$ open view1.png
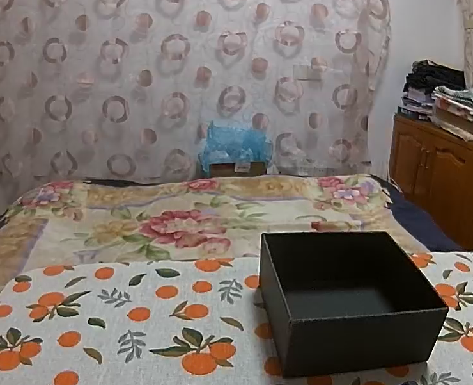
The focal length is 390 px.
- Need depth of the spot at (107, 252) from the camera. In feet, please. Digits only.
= 3.4
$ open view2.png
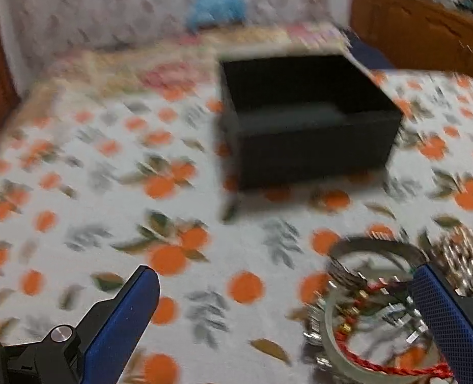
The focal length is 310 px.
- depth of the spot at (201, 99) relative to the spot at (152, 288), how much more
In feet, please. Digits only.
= 0.7
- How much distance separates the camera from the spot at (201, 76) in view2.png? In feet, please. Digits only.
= 3.4
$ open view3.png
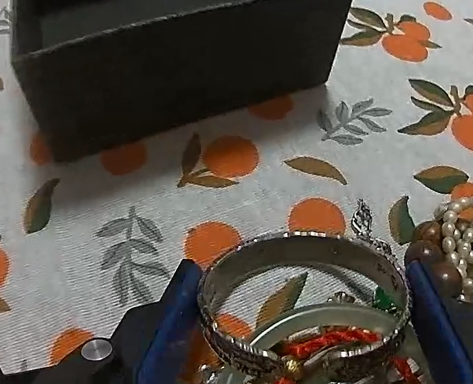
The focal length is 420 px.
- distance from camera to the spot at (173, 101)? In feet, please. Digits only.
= 0.5
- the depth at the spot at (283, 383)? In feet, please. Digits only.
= 0.4
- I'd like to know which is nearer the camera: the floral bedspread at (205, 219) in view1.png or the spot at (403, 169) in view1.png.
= floral bedspread at (205, 219) in view1.png
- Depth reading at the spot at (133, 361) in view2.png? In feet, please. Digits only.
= 0.5
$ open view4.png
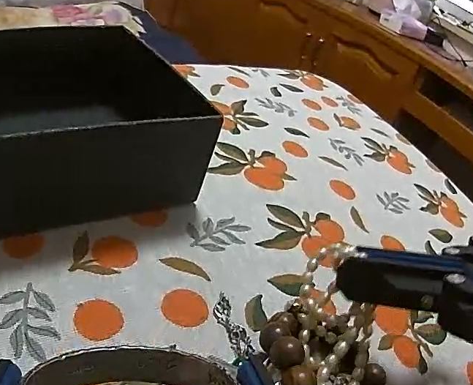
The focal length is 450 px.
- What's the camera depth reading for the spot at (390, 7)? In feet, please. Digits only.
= 4.5
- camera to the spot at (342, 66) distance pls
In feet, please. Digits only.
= 4.8
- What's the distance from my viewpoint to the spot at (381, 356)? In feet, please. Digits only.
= 0.7
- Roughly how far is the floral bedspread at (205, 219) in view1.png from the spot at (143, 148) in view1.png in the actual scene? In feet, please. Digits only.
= 3.4
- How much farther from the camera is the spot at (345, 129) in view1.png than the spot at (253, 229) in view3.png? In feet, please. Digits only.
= 6.8
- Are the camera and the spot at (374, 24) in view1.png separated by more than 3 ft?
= yes
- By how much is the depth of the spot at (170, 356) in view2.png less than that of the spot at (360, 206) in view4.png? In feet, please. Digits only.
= 0.5
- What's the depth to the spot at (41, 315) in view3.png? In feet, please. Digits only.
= 0.4
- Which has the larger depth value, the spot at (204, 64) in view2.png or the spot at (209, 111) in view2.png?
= spot at (204, 64) in view2.png
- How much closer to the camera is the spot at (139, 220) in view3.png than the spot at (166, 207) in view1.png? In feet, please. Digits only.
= 3.9
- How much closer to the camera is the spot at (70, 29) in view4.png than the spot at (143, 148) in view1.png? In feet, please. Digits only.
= 6.2
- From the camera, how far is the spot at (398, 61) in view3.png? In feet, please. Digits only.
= 0.7
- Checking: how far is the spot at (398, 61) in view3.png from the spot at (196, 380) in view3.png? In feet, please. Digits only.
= 0.6
